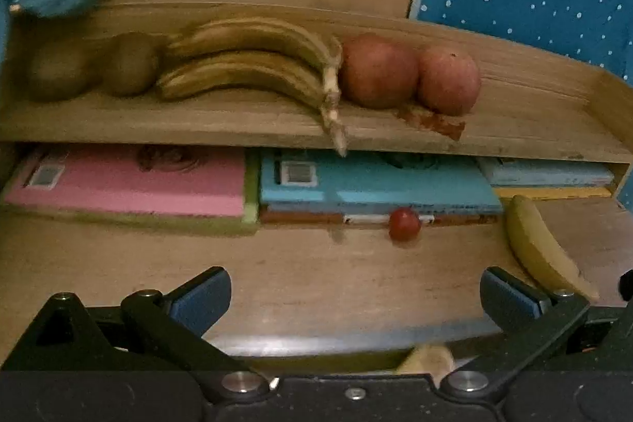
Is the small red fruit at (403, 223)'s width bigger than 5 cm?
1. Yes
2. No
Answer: 2
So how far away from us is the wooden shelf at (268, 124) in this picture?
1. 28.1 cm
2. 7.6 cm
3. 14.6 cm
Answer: 1
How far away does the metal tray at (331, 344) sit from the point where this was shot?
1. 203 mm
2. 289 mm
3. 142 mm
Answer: 1
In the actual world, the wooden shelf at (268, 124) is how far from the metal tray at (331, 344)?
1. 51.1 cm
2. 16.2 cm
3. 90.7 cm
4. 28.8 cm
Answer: 2
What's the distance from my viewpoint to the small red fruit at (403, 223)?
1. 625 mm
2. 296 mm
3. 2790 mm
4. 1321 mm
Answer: 2
